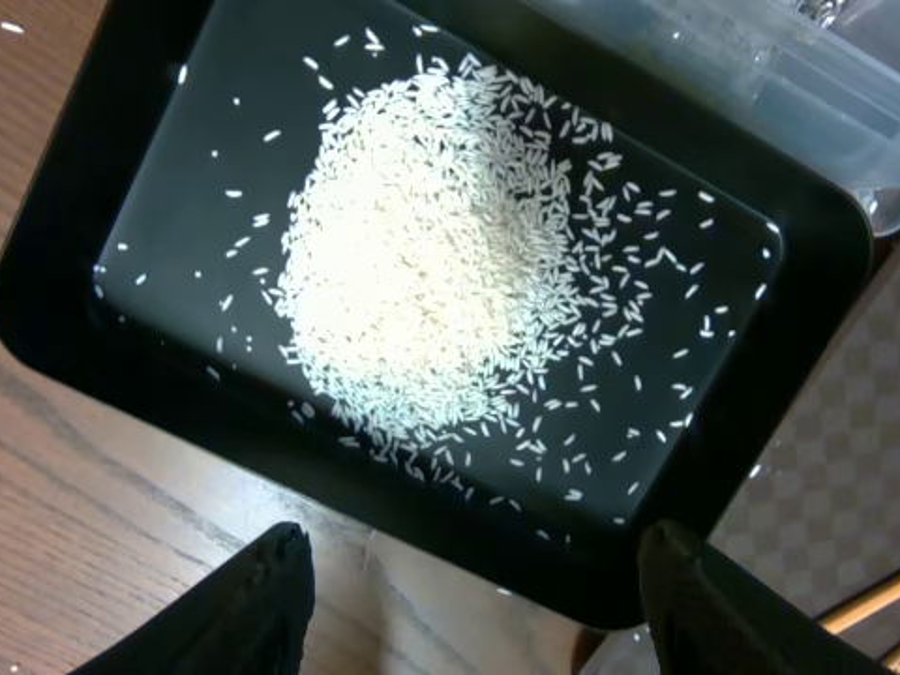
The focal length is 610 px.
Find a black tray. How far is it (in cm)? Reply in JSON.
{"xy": [122, 344], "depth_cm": 24.7}
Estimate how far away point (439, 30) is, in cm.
23.6
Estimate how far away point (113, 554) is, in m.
0.267
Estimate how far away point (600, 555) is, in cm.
27.5
